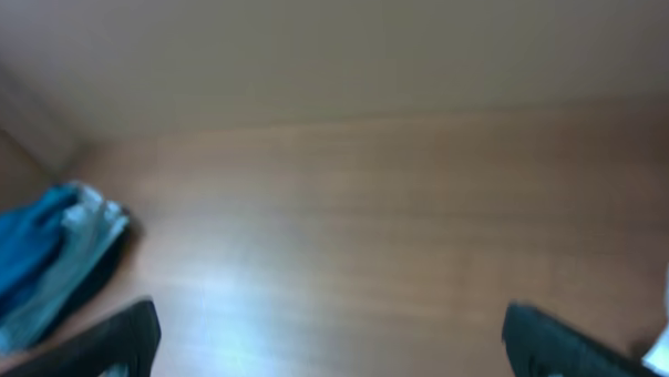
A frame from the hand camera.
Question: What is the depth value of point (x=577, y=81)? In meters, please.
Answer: Somewhere near 0.563 meters.

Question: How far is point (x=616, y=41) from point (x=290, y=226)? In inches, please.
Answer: roughly 22.0 inches

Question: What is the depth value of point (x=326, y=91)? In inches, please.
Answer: 27.1 inches.

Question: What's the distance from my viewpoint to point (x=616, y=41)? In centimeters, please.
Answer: Looks like 50.3 centimeters.

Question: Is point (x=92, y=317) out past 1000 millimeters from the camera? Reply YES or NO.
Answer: NO

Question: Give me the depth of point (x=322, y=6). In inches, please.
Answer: Point (x=322, y=6) sits about 21.8 inches away.

